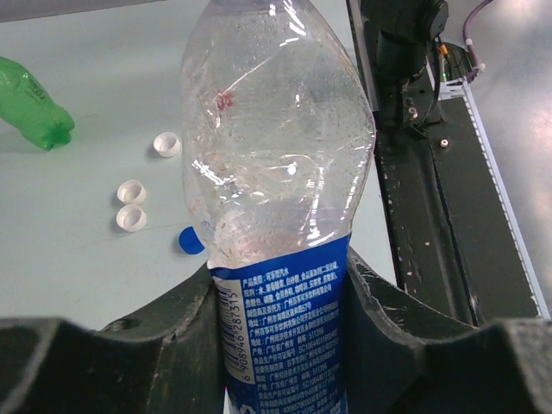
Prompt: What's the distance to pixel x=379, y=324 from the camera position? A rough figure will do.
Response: approximately 3 in

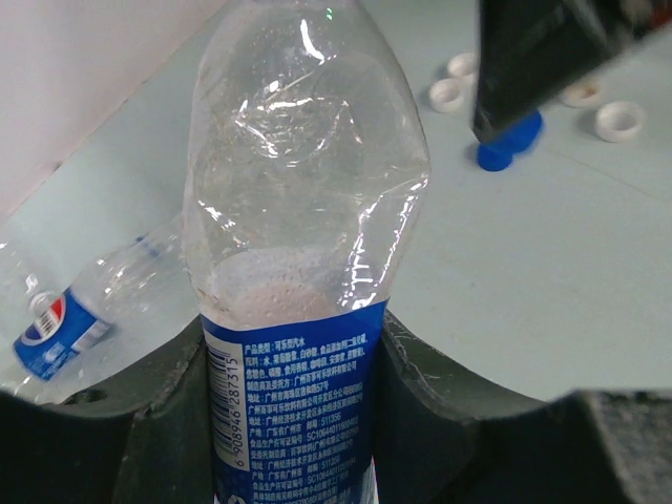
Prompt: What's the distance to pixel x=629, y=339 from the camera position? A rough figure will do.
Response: approximately 12 in

